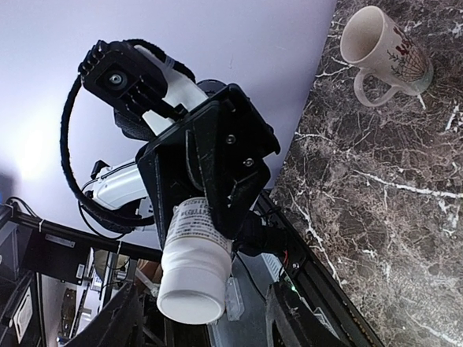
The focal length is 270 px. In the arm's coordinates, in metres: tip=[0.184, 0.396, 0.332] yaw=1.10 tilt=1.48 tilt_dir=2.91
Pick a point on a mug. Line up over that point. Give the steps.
Mug: at (397, 69)
Spot straight below the gripper: (204, 295)
Error right in the image ≈ 0.099 m
Error up in the image ≈ 0.260 m
Image right, in the arm's axes = (cos(yaw), sin(yaw)) = (cos(1.10), sin(1.10)) = (0.454, 0.891)
Image up, in the arm's axes = (-sin(yaw), cos(yaw)) = (-0.891, 0.454)
Move = error right × image right + error up × image up = 0.099 × (0.454, 0.891) + 0.260 × (-0.891, 0.454) = (-0.187, 0.206) m
New position = tip + move = (0.184, 0.396) + (-0.187, 0.206) = (-0.003, 0.602) m
Length of the move = √((-0.187)² + 0.206²) = 0.278 m
Lined up already (within 0.02 m)? 0.278 ≥ 0.02, so no
